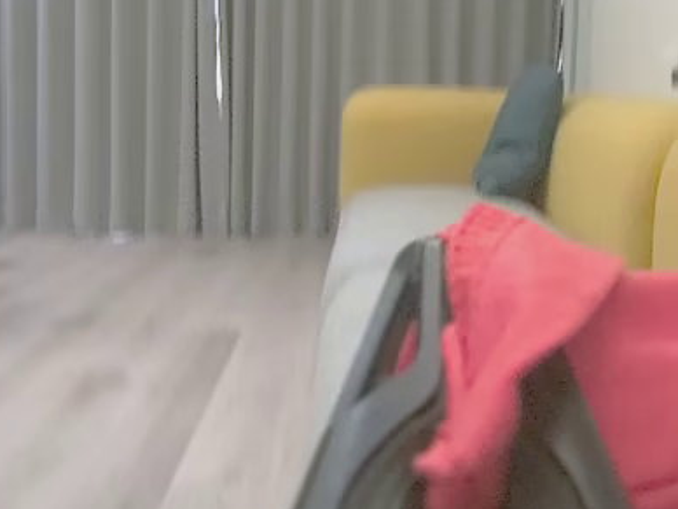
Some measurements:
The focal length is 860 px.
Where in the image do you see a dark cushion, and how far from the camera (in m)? (519, 137), 2.43 meters
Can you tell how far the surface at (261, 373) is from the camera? around 2.10 meters
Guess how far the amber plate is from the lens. can't see any amber plate
